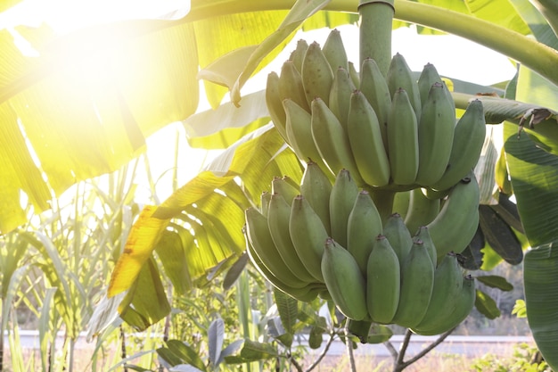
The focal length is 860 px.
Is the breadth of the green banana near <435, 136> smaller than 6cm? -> Yes.
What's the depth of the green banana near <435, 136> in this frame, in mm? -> Approx. 1017mm.
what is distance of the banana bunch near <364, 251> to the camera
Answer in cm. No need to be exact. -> Approx. 98cm.
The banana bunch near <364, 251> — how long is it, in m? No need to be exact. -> Approx. 0.27m.
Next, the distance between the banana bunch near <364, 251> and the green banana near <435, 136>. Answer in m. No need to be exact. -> Approx. 0.16m.
